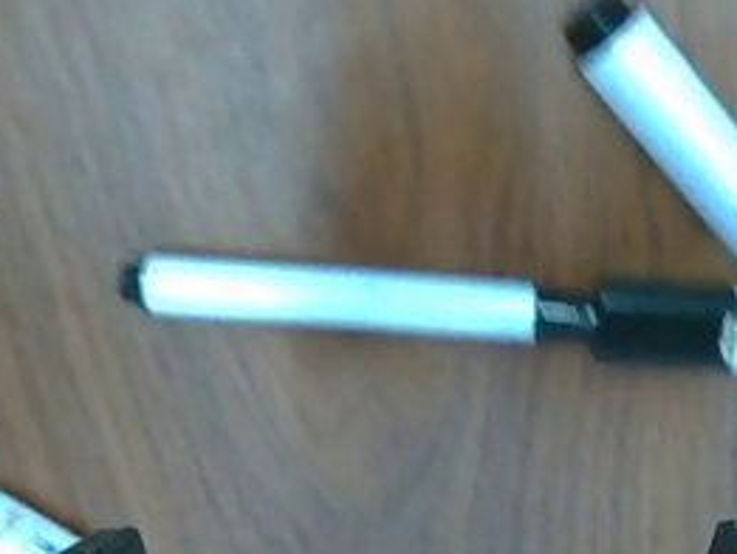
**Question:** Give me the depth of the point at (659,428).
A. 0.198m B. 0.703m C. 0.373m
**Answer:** A

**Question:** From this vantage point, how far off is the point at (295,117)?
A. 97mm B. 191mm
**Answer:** B

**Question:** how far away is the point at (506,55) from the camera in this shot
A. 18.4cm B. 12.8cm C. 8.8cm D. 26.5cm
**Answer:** A

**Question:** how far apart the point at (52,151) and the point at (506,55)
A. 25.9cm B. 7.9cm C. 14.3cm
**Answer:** B

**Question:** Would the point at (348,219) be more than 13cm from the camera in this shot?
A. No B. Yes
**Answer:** B

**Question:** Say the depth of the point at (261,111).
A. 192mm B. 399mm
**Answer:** A

